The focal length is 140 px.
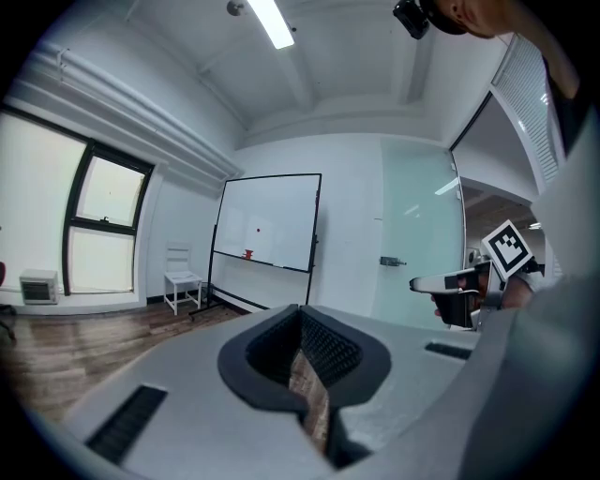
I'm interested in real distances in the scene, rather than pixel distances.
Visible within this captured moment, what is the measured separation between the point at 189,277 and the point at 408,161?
3.003 m

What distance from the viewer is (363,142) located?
4.830 ft

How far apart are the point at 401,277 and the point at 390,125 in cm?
200.0

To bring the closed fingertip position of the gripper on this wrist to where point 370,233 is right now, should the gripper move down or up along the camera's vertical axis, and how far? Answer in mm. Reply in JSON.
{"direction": "up", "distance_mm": 96}

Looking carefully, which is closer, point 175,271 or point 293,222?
point 293,222

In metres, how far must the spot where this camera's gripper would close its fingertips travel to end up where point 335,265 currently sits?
1.388

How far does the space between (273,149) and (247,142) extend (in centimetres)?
85.5

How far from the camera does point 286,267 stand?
1.252 m

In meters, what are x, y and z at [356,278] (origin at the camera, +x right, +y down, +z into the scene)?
(0.584, 0.412, 1.341)

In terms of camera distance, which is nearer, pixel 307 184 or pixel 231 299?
pixel 307 184

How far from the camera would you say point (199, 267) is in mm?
1914

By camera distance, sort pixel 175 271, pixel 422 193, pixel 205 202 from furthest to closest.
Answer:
pixel 205 202 → pixel 175 271 → pixel 422 193

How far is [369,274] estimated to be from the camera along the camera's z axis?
130.6 centimetres

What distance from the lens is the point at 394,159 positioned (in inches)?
51.93

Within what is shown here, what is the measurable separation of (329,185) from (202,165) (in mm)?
1850

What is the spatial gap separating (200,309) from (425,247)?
8.610ft

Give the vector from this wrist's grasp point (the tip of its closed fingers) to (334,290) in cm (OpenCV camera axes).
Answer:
(36.0, 48.8, 129.0)

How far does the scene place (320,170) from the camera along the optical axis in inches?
63.34

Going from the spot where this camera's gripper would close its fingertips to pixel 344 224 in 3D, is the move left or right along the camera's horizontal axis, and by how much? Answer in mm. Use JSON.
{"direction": "right", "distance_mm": 473}

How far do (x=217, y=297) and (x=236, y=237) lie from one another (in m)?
1.157

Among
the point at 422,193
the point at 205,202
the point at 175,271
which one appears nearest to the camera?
the point at 422,193

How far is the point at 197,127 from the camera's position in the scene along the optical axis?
1.438m

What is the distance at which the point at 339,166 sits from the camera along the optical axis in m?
1.534

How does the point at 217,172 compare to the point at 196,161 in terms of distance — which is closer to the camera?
the point at 196,161

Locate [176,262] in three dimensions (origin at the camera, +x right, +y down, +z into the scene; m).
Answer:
(-1.667, 0.341, 1.576)

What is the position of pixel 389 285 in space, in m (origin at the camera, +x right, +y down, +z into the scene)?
(0.893, 0.467, 1.221)

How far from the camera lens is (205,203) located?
1.961 meters
